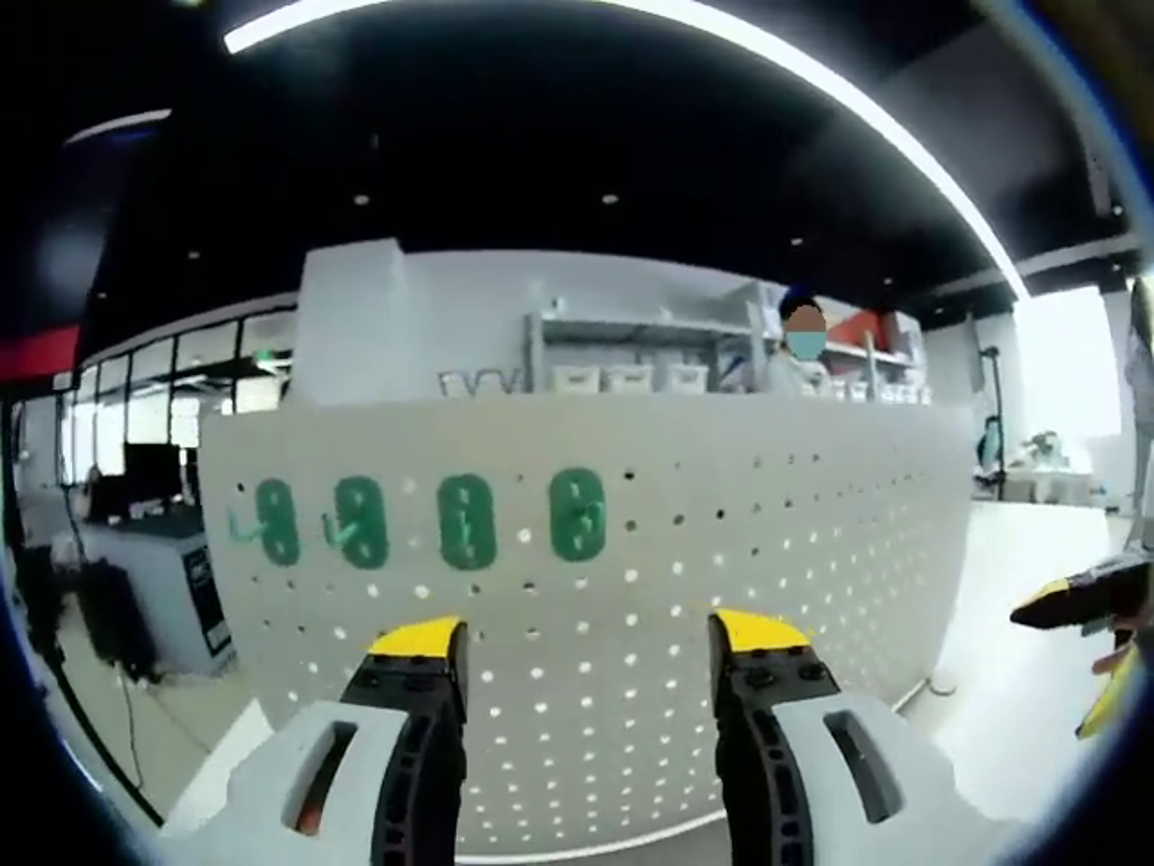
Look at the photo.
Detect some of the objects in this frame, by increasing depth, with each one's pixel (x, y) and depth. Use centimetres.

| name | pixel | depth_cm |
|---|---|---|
| green plastic hook | [467, 540] | 16.6 |
| white pegboard | [590, 724] | 17.9 |
| white storage bin | [567, 377] | 205.6 |
| white storage bin | [619, 377] | 212.3 |
| white storage bin | [680, 377] | 216.6 |

